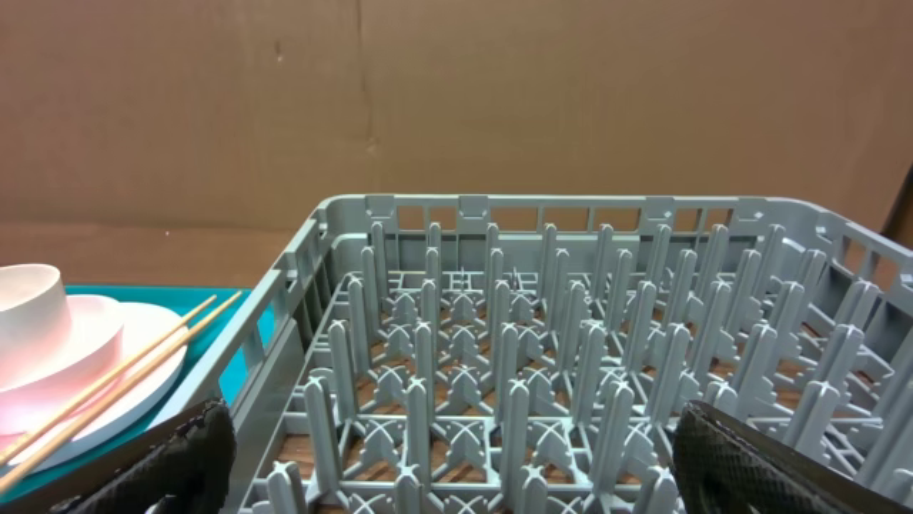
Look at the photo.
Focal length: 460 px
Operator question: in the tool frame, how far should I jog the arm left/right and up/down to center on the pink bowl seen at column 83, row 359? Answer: left: 24.7 centimetres and down: 11.8 centimetres
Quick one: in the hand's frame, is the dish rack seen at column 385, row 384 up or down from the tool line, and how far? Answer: down: 14.9 centimetres
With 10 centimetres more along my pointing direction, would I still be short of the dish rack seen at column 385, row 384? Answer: yes
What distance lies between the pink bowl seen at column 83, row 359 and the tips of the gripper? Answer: 32.5 centimetres
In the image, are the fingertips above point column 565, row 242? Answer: no
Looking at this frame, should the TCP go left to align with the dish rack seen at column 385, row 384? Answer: yes
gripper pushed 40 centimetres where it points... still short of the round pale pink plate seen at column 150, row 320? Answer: no
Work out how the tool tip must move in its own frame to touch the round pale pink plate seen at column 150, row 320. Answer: left: 26.2 centimetres, down: 14.5 centimetres and forward: 26.3 centimetres
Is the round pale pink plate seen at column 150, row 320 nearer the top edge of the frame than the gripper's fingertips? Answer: yes
